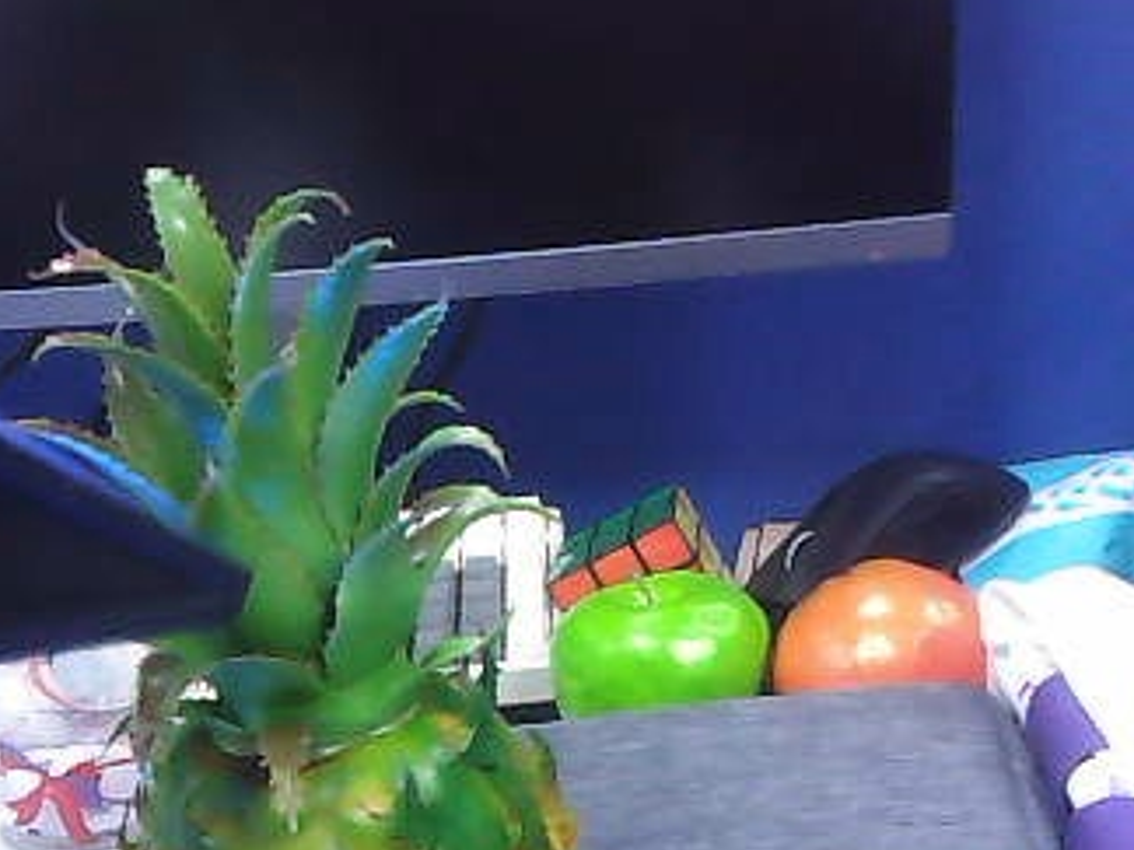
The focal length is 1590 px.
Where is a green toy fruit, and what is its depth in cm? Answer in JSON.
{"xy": [652, 641], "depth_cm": 54.9}
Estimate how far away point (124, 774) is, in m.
0.56
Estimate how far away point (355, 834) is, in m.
0.28
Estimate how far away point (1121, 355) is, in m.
0.69
